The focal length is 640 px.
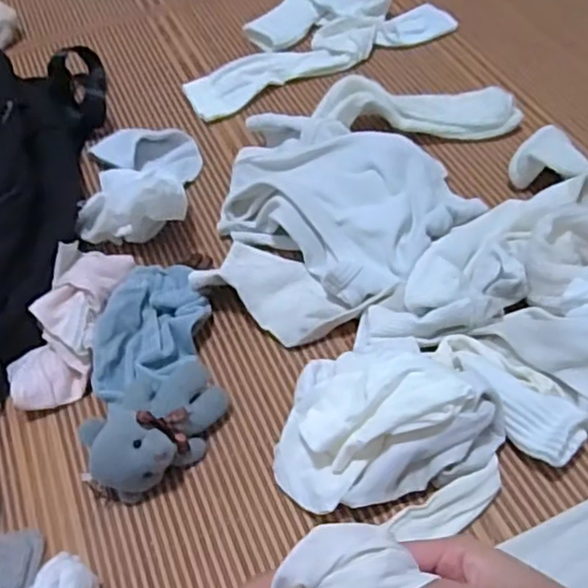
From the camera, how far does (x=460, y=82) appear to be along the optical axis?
736mm

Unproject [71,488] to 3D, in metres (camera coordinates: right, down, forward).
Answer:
(-0.163, 0.144, 0.453)

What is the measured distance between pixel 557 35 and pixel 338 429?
0.558 m

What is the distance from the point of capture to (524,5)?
0.793 meters

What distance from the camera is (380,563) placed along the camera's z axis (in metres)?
0.258

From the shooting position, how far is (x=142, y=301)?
0.534 metres

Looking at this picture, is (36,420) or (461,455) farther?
(36,420)

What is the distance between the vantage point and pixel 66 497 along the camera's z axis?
449 mm

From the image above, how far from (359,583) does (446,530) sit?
0.496ft

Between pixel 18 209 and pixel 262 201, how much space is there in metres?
0.210

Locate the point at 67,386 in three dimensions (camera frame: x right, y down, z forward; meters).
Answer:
(-0.178, 0.076, 0.504)

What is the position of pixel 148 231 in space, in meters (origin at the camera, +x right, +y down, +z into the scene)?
(-0.131, -0.051, 0.603)

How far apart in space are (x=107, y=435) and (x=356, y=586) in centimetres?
22.7

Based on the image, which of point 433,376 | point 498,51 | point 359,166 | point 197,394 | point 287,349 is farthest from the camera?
point 498,51

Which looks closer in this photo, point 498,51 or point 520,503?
point 520,503

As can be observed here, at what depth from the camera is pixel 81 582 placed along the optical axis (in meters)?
0.363

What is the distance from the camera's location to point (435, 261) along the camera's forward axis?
1.630ft

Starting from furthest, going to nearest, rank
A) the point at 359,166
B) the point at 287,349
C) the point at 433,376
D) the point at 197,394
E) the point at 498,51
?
the point at 498,51 > the point at 359,166 > the point at 287,349 > the point at 197,394 > the point at 433,376

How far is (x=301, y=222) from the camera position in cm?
56.0

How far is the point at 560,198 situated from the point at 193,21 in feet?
1.790

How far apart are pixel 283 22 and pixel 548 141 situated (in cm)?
37.7

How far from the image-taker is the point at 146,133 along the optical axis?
0.695m

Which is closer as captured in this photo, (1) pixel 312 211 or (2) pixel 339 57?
(1) pixel 312 211
